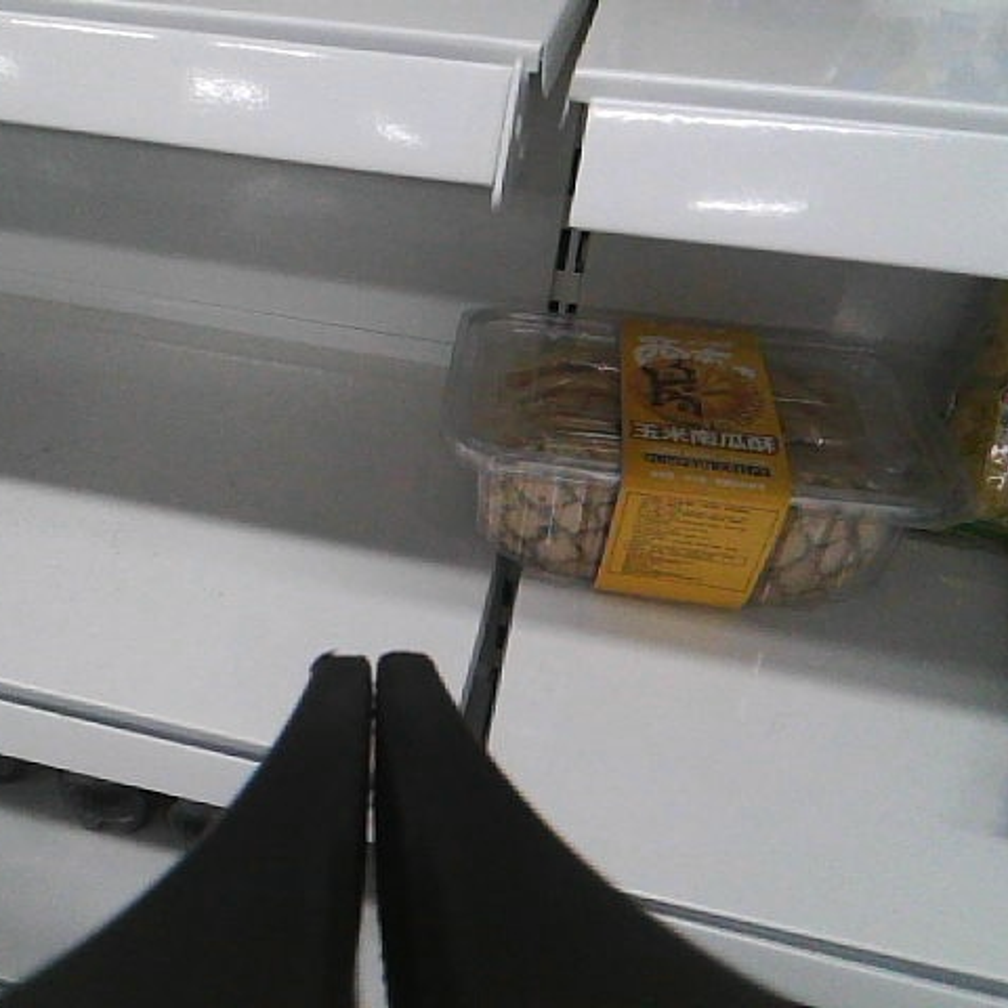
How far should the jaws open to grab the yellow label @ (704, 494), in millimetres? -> I'd estimate 73 millimetres.
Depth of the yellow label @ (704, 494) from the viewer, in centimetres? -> Roughly 46.2 centimetres from the viewpoint.
